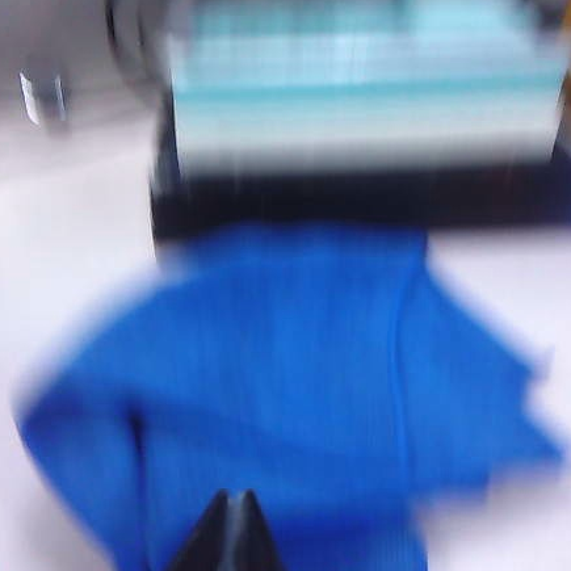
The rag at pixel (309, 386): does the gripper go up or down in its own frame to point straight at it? Down.
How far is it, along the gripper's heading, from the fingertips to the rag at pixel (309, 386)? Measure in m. Around 0.155 m.
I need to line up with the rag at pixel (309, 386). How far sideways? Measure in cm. Right by 1.5 cm.
